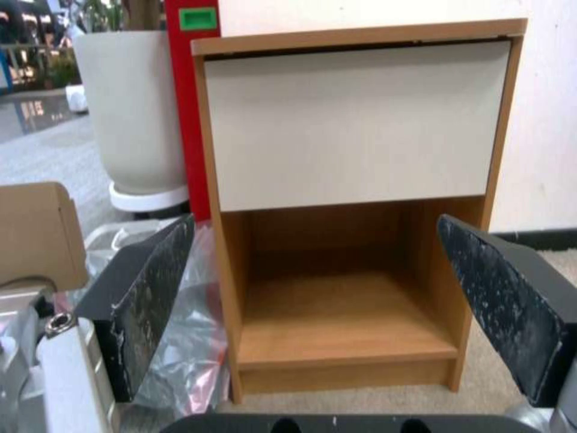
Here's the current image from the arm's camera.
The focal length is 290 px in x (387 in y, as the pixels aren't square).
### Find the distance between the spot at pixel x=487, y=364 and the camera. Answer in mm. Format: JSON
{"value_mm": 537}

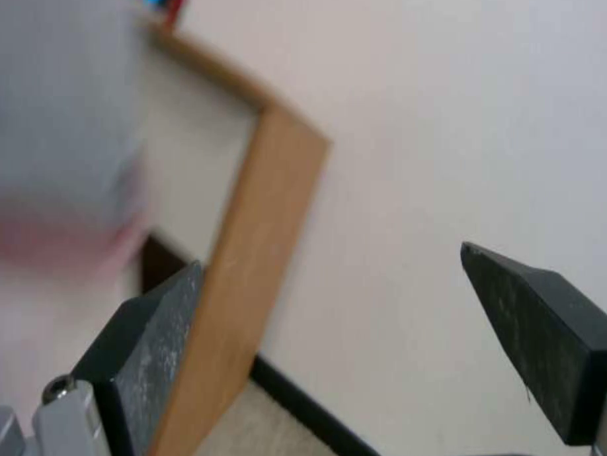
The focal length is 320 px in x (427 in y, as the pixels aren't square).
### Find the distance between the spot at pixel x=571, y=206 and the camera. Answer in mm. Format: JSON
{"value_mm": 568}

